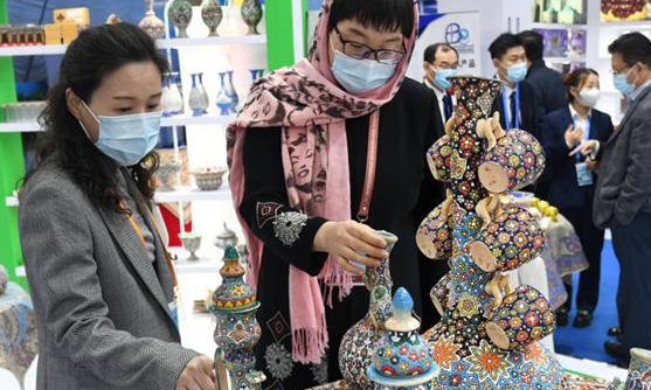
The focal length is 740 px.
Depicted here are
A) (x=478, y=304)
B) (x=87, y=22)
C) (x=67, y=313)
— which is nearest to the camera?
(x=478, y=304)

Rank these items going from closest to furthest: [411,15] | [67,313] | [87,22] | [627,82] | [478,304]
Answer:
[478,304] < [67,313] < [411,15] < [627,82] < [87,22]

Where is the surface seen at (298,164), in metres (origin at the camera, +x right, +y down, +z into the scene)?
(-0.06, -0.07, 1.73)

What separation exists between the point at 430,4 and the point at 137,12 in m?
4.95

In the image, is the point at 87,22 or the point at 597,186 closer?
the point at 597,186

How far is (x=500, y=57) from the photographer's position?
5307mm

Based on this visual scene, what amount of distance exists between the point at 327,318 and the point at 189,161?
3.65 metres

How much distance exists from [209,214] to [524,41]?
265cm

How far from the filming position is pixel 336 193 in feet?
5.63

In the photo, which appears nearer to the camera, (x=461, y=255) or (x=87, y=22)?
(x=461, y=255)

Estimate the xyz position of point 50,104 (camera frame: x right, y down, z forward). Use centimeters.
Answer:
(-58, -19, 160)

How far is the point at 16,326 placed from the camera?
3169 mm

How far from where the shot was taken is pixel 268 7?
4703 millimetres

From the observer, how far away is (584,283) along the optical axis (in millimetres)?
4947

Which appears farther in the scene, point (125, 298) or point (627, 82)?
point (627, 82)

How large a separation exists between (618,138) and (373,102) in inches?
107

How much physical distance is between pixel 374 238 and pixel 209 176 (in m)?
3.77

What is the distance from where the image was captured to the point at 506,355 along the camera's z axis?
113 centimetres

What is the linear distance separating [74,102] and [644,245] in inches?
129

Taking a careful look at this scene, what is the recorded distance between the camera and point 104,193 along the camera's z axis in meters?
1.52

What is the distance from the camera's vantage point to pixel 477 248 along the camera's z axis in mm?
1150

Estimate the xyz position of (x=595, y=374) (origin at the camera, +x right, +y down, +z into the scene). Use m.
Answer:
(1.36, 0.90, 3.67)

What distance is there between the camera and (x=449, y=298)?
122 centimetres
